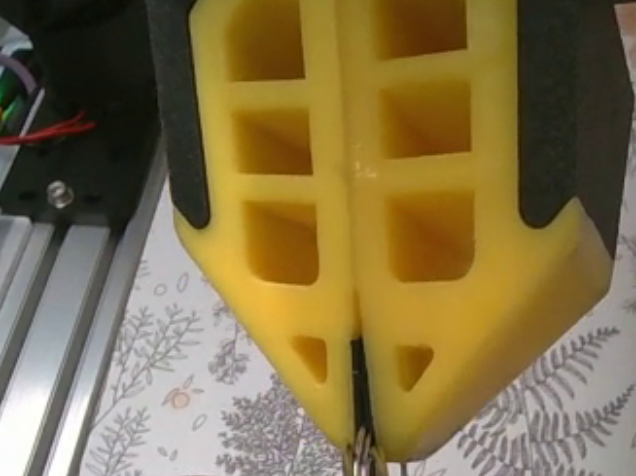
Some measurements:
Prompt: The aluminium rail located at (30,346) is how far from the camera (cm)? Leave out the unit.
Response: 36.1

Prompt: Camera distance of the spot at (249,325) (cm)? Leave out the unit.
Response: 9.6

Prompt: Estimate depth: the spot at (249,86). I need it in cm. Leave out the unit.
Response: 9.1

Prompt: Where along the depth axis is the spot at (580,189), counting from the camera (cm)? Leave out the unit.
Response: 7.6

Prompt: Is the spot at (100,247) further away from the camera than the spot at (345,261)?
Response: Yes.

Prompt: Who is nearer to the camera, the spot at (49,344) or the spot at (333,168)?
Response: spot at (333,168)

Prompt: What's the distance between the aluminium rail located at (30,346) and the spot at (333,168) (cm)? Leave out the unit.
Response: 31.1

